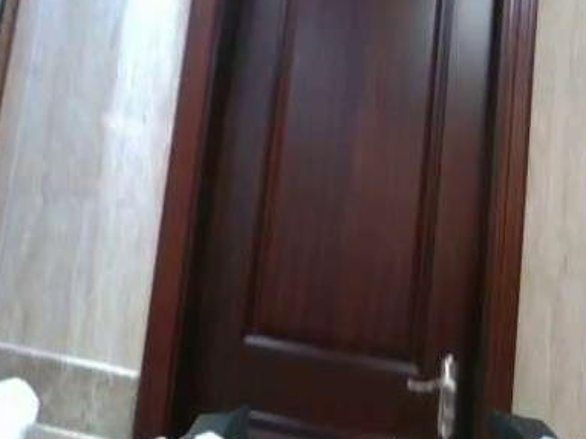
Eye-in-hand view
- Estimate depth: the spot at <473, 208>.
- Around 116.6 centimetres.
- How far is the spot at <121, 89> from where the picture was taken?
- Depth: 122.8 centimetres.
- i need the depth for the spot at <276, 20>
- The camera is 130.0 centimetres from the spot at <276, 20>.
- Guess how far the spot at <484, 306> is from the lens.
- It's about 106.2 centimetres away.
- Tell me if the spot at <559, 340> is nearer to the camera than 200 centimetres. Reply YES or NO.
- YES
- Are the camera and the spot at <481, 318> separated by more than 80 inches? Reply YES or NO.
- NO
